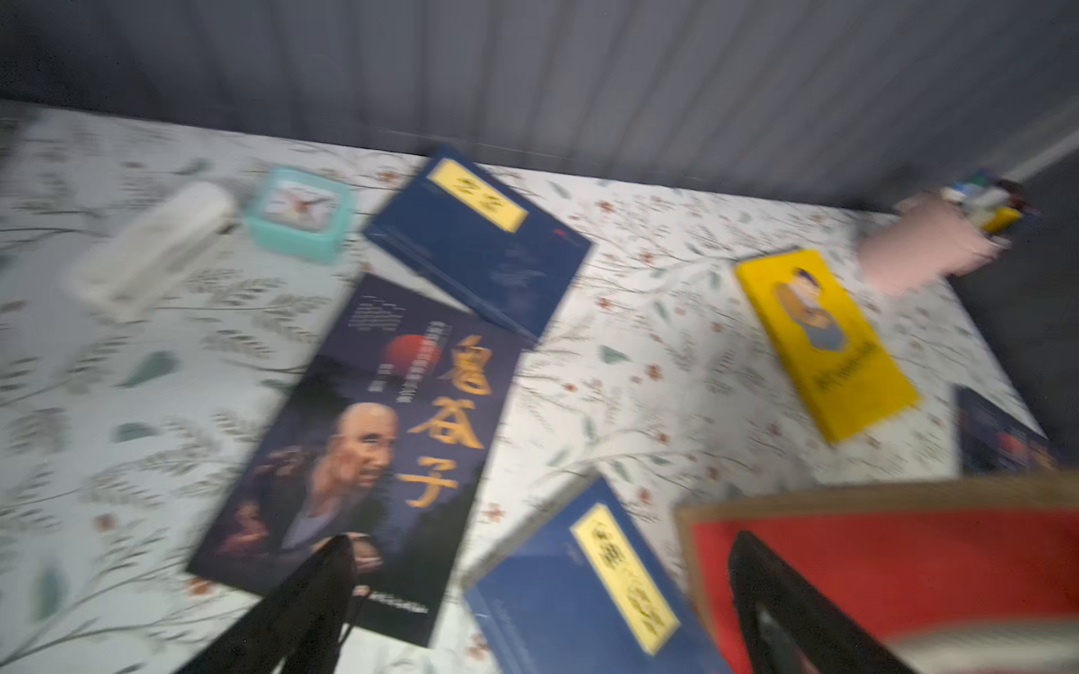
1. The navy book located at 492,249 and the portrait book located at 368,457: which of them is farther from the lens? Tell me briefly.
The navy book is the farther one.
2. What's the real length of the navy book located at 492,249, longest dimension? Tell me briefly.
0.178 m.
